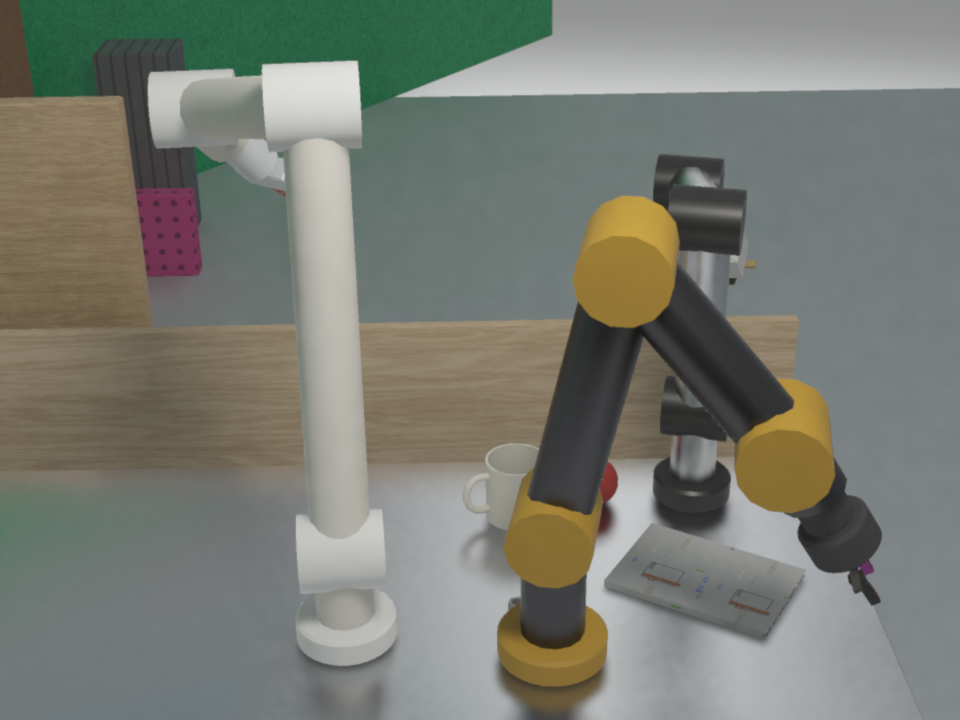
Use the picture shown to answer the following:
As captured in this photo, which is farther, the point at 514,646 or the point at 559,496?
the point at 514,646

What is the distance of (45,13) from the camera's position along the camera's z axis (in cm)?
449.9

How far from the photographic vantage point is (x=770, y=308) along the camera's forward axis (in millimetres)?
4165

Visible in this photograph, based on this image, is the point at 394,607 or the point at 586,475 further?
the point at 394,607

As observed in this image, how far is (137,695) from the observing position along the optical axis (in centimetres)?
160.2

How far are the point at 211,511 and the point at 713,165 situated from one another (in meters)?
0.832

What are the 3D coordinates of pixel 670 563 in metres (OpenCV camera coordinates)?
(0.244, 0.261, 1.799)

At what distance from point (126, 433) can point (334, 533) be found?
2.391 ft

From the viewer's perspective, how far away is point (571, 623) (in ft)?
5.253

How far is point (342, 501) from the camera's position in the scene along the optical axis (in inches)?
62.28

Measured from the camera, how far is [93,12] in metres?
4.651

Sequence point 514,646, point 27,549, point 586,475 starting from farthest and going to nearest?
point 27,549, point 514,646, point 586,475

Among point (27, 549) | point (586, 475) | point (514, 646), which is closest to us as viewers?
point (586, 475)

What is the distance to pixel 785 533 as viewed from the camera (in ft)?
6.142

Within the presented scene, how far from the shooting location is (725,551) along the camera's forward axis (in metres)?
1.821

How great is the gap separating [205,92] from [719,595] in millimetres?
867

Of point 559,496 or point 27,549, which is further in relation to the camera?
point 27,549

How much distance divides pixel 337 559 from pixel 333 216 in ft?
1.279

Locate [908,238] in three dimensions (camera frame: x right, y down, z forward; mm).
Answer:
(1410, -400, 4624)

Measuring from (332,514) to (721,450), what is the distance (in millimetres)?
857

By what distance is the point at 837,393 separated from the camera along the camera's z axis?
370.5cm

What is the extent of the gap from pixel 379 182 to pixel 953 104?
250.4 centimetres

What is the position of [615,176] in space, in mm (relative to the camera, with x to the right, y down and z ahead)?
(498, -675, 5167)
